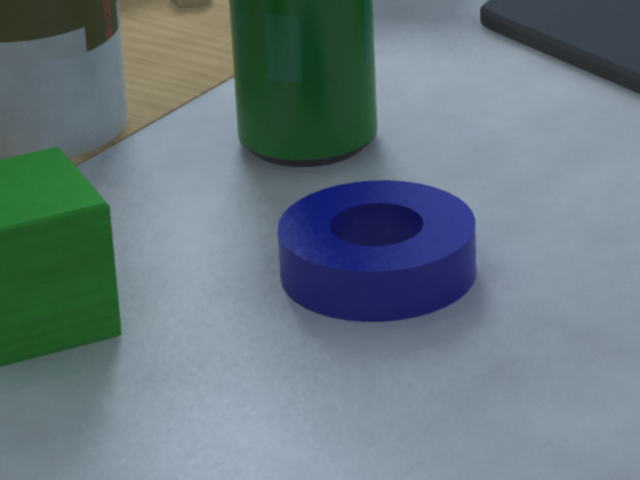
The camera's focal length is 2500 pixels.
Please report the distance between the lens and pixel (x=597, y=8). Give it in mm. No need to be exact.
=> Close to 1033 millimetres.
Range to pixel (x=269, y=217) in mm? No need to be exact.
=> It's about 896 millimetres away.
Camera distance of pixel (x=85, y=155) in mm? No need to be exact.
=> That's 947 millimetres.
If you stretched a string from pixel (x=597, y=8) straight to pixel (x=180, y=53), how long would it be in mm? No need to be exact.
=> roughly 173 millimetres
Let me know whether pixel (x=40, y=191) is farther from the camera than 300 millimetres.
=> yes
